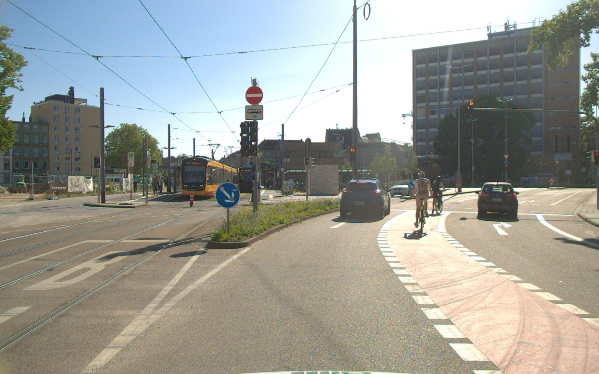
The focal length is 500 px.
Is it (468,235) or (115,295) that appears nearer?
(115,295)

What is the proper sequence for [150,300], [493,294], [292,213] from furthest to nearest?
1. [292,213]
2. [493,294]
3. [150,300]

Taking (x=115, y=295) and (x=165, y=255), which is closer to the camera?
(x=115, y=295)

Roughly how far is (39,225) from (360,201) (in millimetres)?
12103

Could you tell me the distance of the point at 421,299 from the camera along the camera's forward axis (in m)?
6.81

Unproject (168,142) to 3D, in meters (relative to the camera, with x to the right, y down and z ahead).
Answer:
(-14.46, -4.17, 53.71)

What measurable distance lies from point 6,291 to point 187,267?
2.84m

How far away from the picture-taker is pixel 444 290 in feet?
24.2

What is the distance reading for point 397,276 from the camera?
842 cm

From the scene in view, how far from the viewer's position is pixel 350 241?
12.9 metres

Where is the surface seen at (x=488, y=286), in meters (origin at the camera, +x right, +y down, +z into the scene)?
(2.79, 1.47, 7.62)

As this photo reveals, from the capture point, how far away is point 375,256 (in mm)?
10466

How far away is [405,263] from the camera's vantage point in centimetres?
966

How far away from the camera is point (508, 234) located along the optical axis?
15097mm

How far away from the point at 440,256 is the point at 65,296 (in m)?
7.22

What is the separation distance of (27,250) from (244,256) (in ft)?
16.8

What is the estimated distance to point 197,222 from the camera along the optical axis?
61.4 feet

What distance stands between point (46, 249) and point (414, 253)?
8.26 meters

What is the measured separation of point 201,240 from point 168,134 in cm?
4315

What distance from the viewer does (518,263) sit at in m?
9.94

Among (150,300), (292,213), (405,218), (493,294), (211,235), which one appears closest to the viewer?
(150,300)

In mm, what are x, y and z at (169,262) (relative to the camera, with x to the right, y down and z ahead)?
(-2516, 1401, 9428)

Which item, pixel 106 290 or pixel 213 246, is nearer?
pixel 106 290
